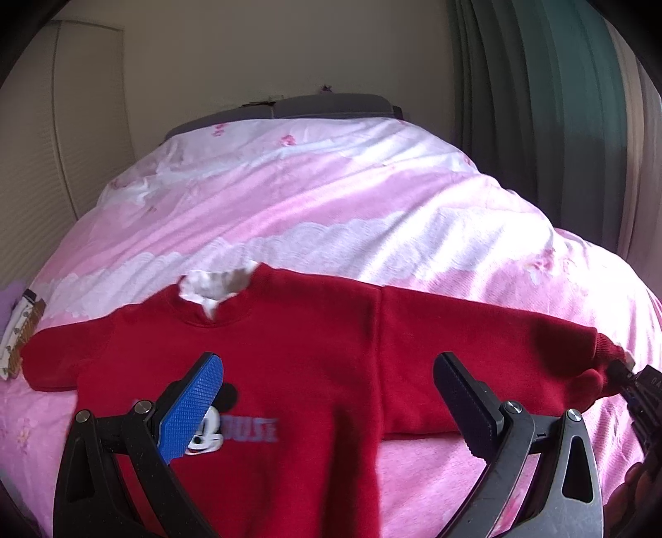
<question>Need depth of the spot at (327, 403) from the camera. In metres, please. Format: JSON</question>
<answer>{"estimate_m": 0.198}</answer>
<question>Tell me which of the spot at (275, 123) and the spot at (463, 444) sits nearer to the lens. Format: JSON</question>
<answer>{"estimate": "spot at (463, 444)"}</answer>
<question>How far off is the spot at (423, 327) from whoever took this picture? In metres, please. Format: JSON</question>
<answer>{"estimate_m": 0.238}</answer>
<question>Find the distance between the spot at (163, 387) and the camera. In metres, please. Format: JSON</question>
<answer>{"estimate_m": 0.220}</answer>
